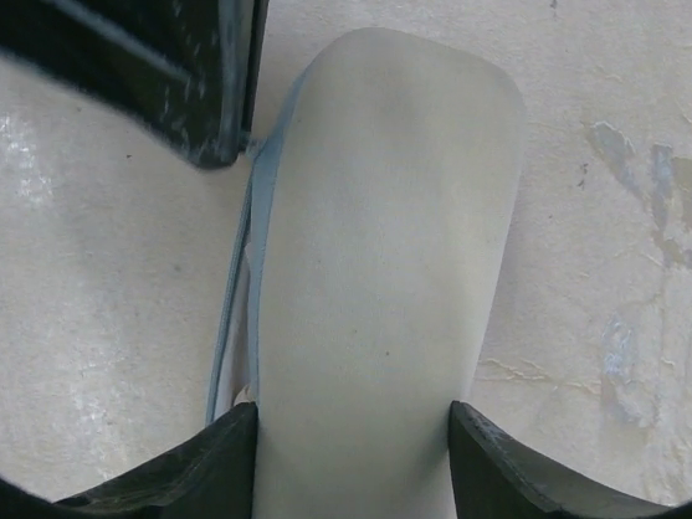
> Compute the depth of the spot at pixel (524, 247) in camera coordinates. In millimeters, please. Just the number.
200
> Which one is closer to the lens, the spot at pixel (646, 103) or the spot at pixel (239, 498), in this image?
spot at pixel (239, 498)
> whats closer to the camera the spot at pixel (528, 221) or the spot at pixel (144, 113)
spot at pixel (144, 113)
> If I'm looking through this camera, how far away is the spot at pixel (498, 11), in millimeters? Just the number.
197
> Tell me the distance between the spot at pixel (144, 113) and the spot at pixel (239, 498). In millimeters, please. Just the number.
90
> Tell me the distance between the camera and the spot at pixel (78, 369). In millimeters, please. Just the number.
181
